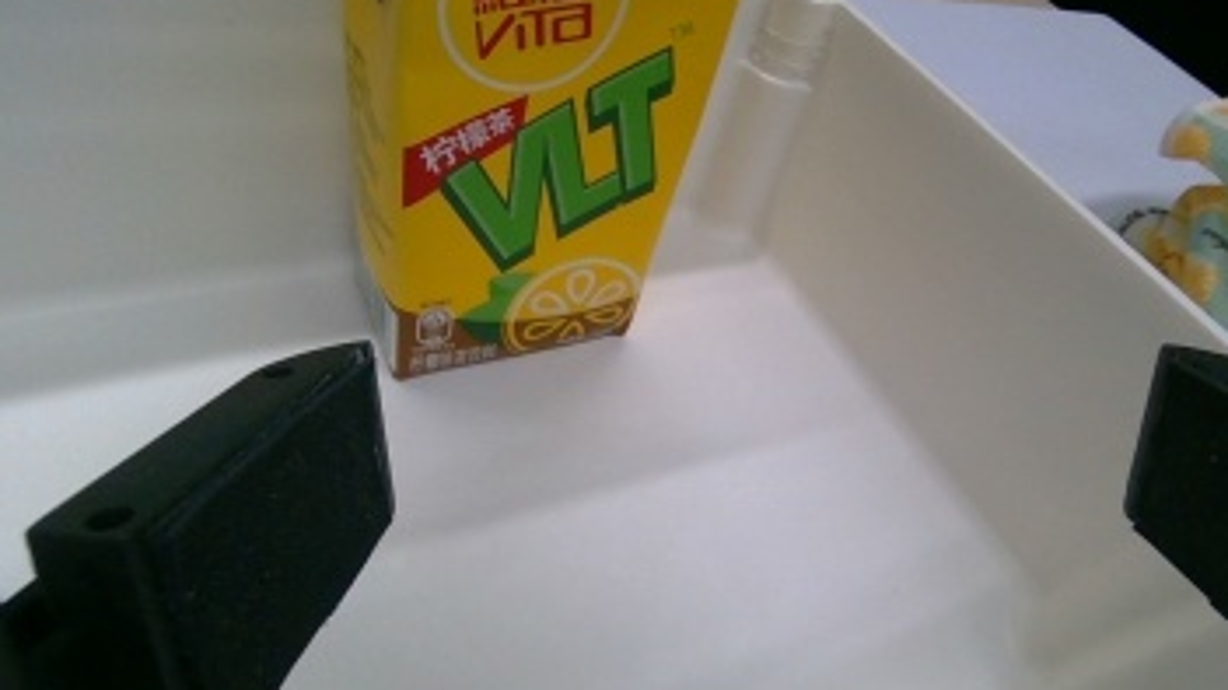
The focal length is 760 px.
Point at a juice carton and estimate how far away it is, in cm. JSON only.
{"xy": [533, 54], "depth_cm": 13.7}
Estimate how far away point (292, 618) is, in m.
0.073
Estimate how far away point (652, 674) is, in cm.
15.6
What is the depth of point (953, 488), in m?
0.208
